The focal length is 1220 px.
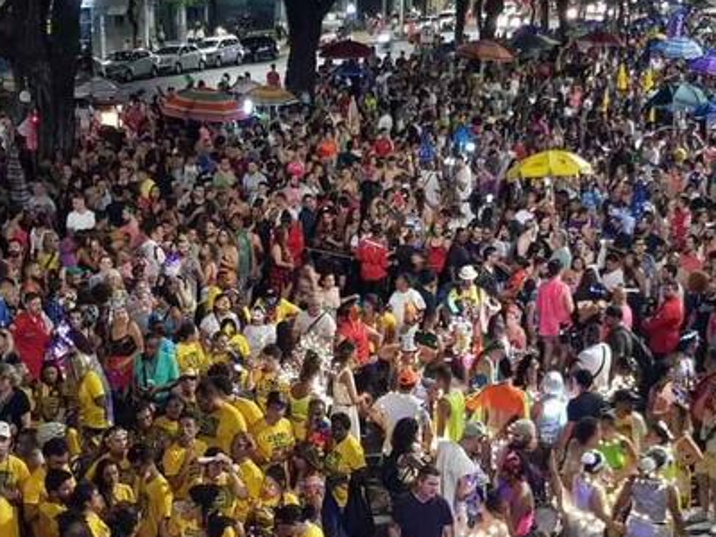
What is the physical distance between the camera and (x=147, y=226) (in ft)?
46.8

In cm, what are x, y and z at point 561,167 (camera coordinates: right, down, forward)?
(272, -135, 1617)

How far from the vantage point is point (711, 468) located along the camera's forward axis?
9.41 metres

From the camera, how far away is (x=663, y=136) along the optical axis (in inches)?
959

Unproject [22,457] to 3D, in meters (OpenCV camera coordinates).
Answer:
(-2.05, 1.16, 7.58)

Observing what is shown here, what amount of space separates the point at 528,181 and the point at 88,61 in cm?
2453

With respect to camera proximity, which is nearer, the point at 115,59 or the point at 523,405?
the point at 523,405

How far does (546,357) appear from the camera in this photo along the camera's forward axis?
478 inches

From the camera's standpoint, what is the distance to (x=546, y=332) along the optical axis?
39.8 feet

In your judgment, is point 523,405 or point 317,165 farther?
point 317,165

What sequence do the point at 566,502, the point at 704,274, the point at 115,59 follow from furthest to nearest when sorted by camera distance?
1. the point at 115,59
2. the point at 704,274
3. the point at 566,502

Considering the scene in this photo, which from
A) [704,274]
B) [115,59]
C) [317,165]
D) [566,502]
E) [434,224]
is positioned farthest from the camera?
[115,59]

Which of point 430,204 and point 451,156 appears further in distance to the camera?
point 451,156

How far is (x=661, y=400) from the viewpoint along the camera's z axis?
943 centimetres

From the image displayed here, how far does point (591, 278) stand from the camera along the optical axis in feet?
42.0

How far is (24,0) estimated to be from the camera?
18.8 metres

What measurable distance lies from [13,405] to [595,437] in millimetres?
4288

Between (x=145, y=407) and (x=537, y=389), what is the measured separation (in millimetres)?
3192

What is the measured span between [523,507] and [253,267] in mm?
6349

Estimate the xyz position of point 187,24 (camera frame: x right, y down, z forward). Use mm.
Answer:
(-8591, -12344, 63225)

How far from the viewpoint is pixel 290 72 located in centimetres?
2902

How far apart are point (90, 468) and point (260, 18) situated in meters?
63.5

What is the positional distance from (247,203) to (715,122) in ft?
49.7
